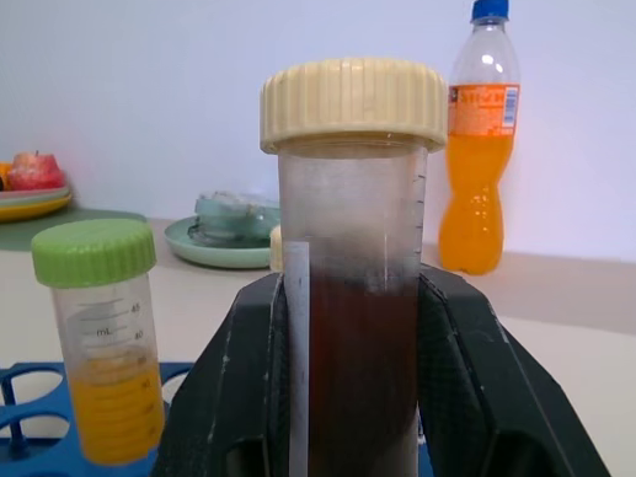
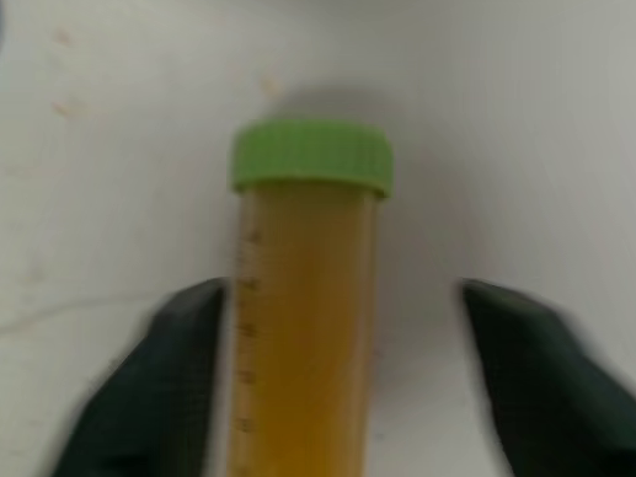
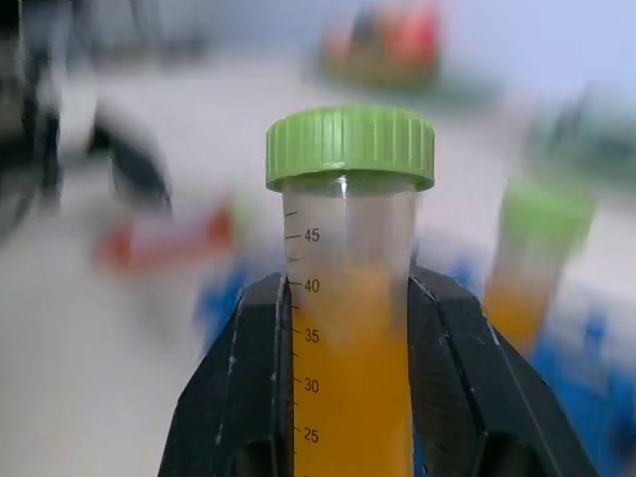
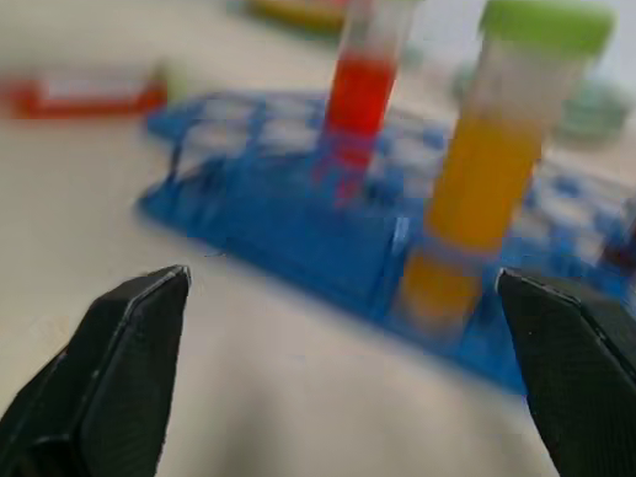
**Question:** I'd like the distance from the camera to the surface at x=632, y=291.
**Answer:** 0.183 metres

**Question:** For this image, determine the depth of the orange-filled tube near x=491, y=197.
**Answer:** 0.149 metres

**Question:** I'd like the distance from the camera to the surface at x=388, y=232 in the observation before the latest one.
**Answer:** 0.086 metres

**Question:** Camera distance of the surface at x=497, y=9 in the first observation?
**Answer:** 0.426 metres

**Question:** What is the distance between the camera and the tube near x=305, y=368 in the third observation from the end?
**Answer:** 0.091 metres

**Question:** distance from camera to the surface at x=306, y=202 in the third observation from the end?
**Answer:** 0.094 metres

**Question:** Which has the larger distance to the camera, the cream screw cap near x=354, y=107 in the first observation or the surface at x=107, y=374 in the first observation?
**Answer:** The surface at x=107, y=374 in the first observation

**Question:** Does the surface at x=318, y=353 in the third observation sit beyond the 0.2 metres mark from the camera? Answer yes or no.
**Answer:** No

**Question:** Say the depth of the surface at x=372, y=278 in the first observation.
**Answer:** 0.080 metres

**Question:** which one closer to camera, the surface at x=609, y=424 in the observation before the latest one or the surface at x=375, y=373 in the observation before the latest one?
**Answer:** The surface at x=375, y=373 in the observation before the latest one

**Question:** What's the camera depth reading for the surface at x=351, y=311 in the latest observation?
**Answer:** 0.180 metres

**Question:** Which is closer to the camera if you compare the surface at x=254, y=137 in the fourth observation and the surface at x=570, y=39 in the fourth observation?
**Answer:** The surface at x=570, y=39 in the fourth observation

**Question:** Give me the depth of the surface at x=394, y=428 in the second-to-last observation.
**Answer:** 0.089 metres

